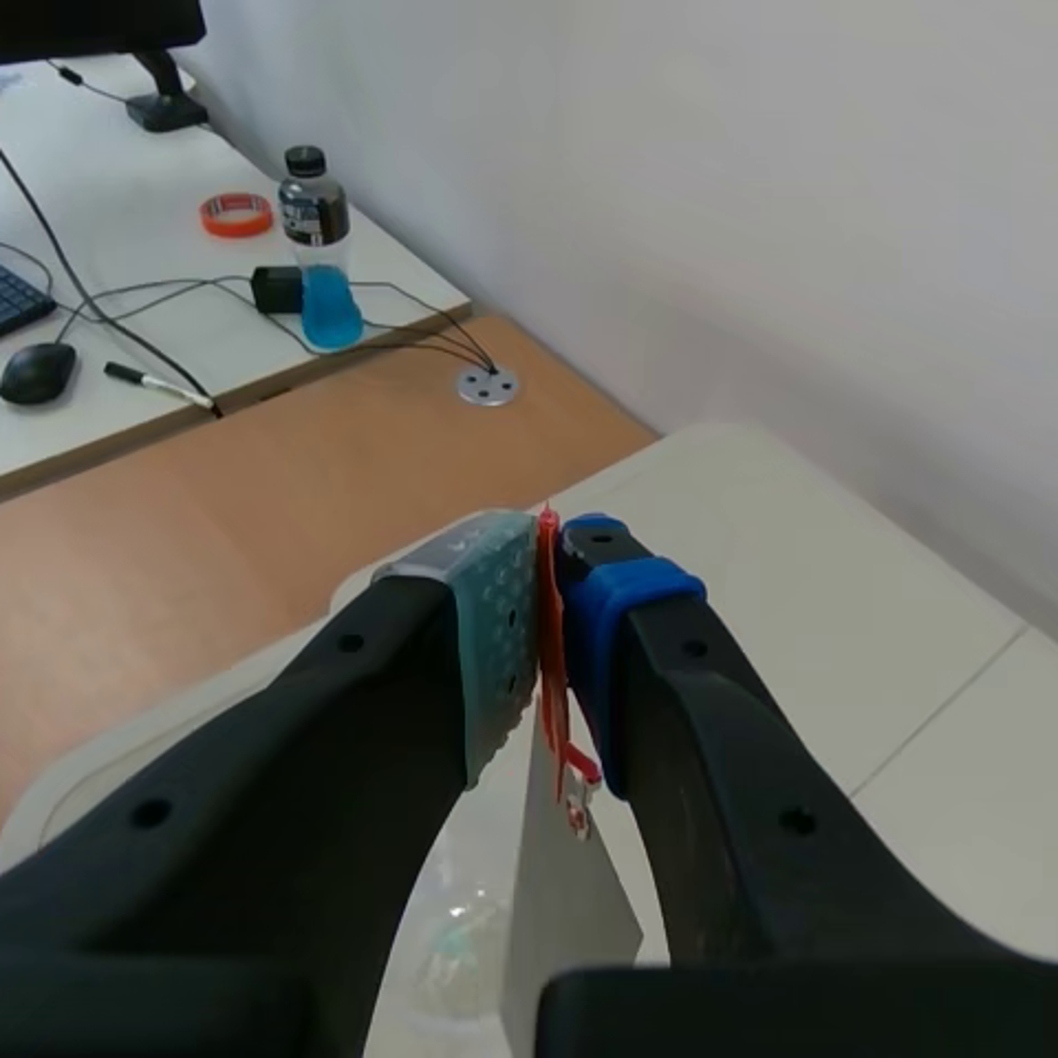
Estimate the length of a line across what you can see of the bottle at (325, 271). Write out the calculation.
Real span ≈ 22.6 cm
Endpoints: (304, 145), (338, 350)
Span in pixels = √((338 − 304)² + (350 − 145)²) = 208 px
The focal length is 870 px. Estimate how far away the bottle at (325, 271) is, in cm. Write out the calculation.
Distance = focal length × real span / span in pixels = 870 × 22.6 / 208 = 94.5 cm
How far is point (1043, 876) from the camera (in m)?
0.444
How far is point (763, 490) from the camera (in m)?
0.619
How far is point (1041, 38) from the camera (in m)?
0.514
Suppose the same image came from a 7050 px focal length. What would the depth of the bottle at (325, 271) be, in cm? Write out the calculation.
Distance = focal length × real span / span in pixels = 7050 × 22.6 / 208 = 766.0 cm
